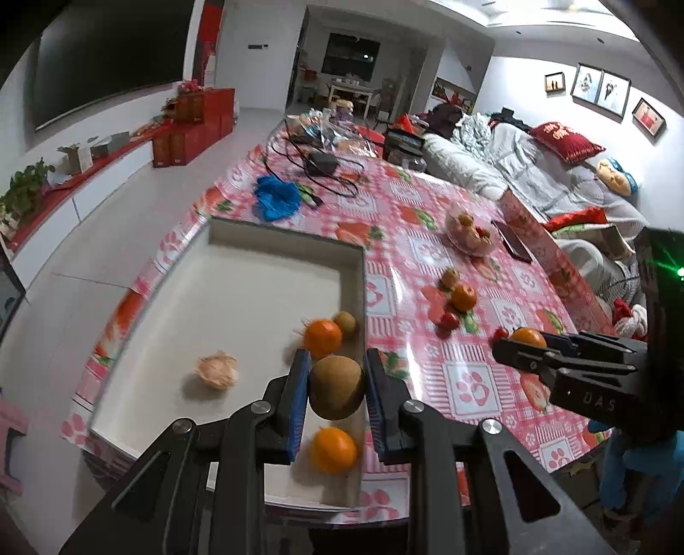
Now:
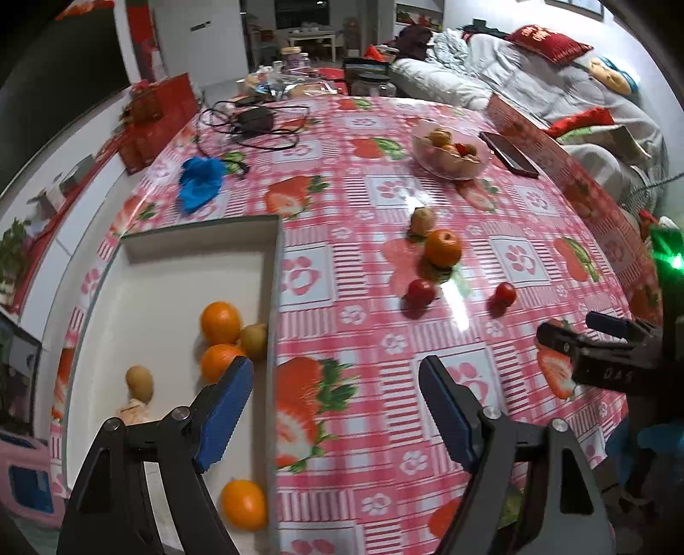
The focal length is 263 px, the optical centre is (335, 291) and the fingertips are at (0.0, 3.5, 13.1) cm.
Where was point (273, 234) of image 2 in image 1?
[353, 260]
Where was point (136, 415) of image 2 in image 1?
[228, 366]
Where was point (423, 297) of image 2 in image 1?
[451, 324]
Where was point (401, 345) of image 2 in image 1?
[436, 352]
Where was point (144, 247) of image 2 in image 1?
[227, 233]
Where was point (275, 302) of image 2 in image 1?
[362, 308]
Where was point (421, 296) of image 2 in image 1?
[450, 323]
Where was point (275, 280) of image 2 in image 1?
[359, 293]
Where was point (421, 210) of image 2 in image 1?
[452, 269]
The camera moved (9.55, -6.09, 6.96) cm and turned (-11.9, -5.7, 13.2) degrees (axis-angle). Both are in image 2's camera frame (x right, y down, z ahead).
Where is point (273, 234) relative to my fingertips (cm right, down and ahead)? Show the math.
In image 1: (353, 260)
Lens distortion: small
Without the rotation = (353, 260) rotated by (11.9, 5.7, -13.2) degrees = (366, 195)
Disparity in x = 366 - 273 = 93 px
Pixels from centre = 366 - 335 = 31 px
Depth = (focal length × move right - pixels from centre × move ahead) / disparity = (263 × 9.55 - 31 × 6.96) / 93 = (2511.65 - 215.76) / 93 = 2295.89 / 93 = 24.7 cm
Right of the camera ≈ -6.0 cm
Down from the camera ≈ -5.5 cm
From the fingertips = (right, down, depth) - fingertips = (-6.0, -5.5, 24.7) - (0.0, 3.5, 13.1) = (-6.0, -9.0, 11.6) cm
Is that point where the fingertips would close? no
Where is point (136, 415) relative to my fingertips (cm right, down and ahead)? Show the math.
In image 1: (228, 366)
Lens distortion: too large to triangulate
Depth ≈ 14.0 cm
Right of the camera ≈ -15.1 cm
Down from the camera ≈ 9.4 cm
From the fingertips = (right, down, depth) - fingertips = (-15.1, 9.4, 14.0) - (0.0, 3.5, 13.1) = (-15.1, 5.9, 0.9) cm
Is that point where the fingertips would close? no
